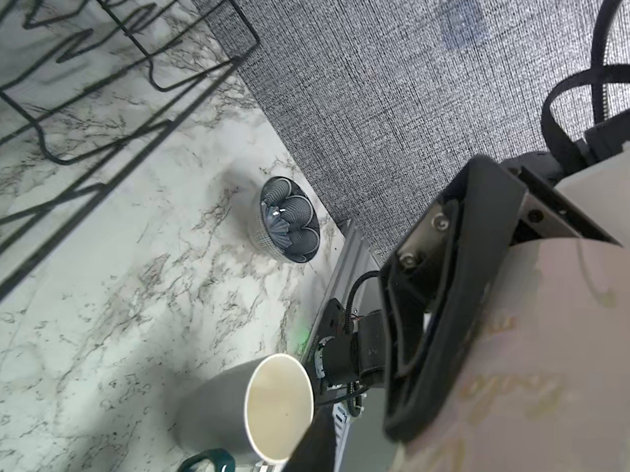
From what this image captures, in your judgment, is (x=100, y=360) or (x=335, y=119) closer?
(x=100, y=360)

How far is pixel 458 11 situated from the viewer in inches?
18.73

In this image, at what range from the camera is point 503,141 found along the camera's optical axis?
0.550 metres

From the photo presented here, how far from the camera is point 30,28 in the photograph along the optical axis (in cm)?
36.0

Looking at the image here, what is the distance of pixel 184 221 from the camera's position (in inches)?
16.44

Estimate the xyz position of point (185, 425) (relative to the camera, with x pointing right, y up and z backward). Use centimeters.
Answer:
(-10.9, -15.7, -33.6)

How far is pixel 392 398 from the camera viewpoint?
9.3 centimetres

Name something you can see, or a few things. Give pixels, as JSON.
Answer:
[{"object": "mug wall", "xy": [575, 393]}]

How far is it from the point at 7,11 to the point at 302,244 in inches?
13.34

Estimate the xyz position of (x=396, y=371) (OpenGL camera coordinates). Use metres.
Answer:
(0.024, -0.037, -0.097)

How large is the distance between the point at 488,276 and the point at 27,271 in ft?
1.089

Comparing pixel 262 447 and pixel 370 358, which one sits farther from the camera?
pixel 370 358

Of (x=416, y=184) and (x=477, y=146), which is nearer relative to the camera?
(x=477, y=146)

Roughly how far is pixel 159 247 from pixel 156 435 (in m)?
0.160

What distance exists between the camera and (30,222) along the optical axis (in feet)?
1.029

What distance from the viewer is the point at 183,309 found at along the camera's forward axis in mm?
385

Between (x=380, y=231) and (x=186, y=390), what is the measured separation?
486 millimetres

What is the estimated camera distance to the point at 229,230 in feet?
1.517
